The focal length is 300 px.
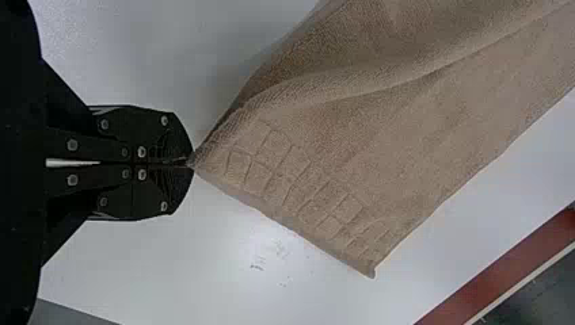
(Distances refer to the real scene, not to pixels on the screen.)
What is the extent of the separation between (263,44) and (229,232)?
0.180 meters

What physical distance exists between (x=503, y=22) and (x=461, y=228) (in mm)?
257

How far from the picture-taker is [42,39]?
0.612 feet

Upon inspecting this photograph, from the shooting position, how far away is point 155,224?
10.50 inches

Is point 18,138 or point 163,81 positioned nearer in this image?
point 18,138

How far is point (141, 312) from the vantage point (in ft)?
1.012

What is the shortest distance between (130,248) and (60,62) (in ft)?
0.544

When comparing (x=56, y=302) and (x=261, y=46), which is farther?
(x=56, y=302)

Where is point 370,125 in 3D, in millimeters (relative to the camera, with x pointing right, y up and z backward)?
(73, 33, -273)

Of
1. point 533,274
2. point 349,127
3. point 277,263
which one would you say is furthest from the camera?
point 533,274

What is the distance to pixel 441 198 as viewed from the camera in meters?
0.349

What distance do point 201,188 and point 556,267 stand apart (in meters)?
3.223

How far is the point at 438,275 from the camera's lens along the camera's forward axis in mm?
430

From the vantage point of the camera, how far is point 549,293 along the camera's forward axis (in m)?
2.604

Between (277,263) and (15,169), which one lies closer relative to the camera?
(15,169)

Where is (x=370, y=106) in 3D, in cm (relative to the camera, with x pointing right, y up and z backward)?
(7.1, 5.0, -26.6)

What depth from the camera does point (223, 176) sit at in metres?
0.260

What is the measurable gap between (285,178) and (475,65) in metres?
0.209

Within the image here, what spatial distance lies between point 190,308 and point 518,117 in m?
0.419

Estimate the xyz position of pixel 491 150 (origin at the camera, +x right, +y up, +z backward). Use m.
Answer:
(0.226, 0.012, -0.331)

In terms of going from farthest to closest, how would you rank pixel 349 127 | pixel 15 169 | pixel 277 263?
pixel 277 263, pixel 349 127, pixel 15 169

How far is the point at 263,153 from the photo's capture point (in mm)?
258

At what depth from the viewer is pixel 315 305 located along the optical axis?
0.383m
